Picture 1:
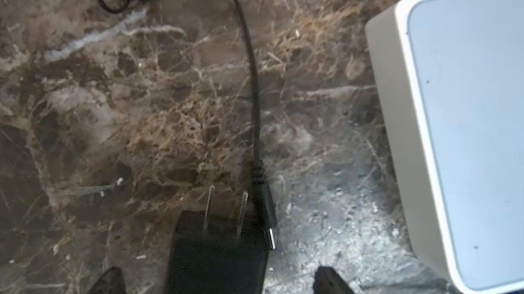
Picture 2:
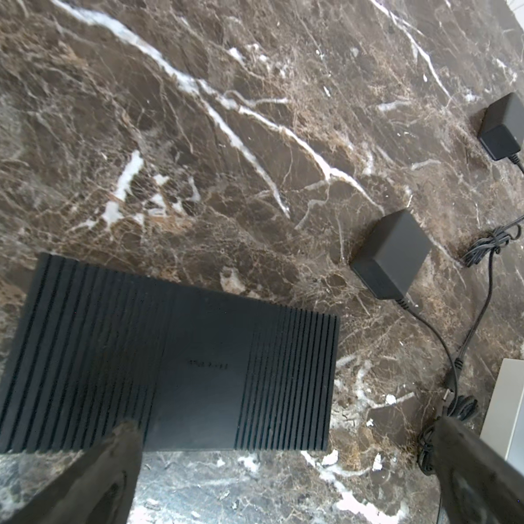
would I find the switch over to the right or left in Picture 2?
left

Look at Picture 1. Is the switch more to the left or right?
right

